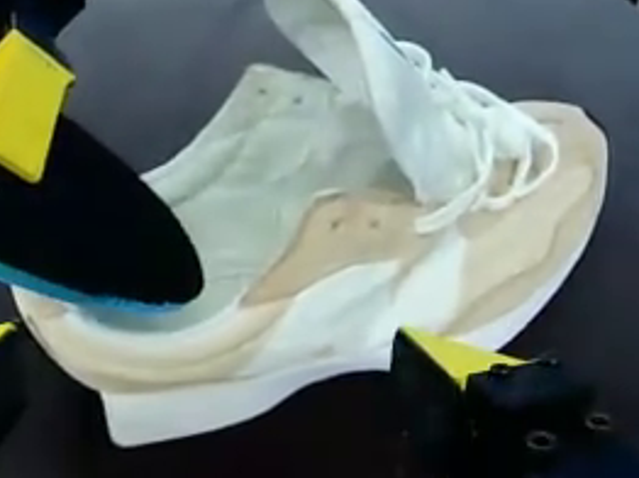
(1) Along the camera's optical axis, how much farther is the shoe at [362, 198] than the spot at pixel [540, 447]? (Unit: centimeters)
Solution: 9.3 cm
(2) Along the camera's optical axis, how much farther is the spot at pixel [608, 159] than the spot at pixel [493, 167]? (Unit: centimeters)
Solution: 10.2 cm
(3) Along the camera's optical axis, how much farther is the spot at pixel [147, 67] than the spot at pixel [310, 45]? (Unit: centimeters)
Solution: 23.0 cm
